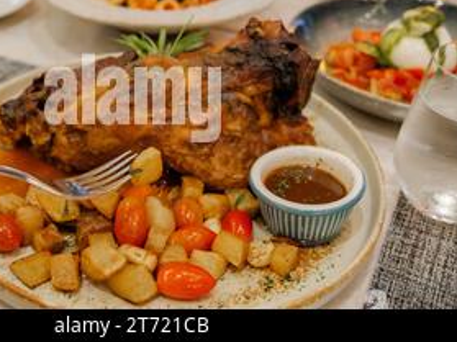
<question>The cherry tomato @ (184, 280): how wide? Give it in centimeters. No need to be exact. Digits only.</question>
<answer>2</answer>
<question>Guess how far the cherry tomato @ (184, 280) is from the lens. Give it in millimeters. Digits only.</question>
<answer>638</answer>
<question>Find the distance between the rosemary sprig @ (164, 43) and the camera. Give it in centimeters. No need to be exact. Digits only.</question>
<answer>84</answer>
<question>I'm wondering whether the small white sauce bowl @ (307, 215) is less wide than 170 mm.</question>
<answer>yep</answer>
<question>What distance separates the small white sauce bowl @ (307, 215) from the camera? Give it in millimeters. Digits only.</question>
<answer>669</answer>
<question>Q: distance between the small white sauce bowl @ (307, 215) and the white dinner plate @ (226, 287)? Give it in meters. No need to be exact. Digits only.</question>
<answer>0.07</answer>
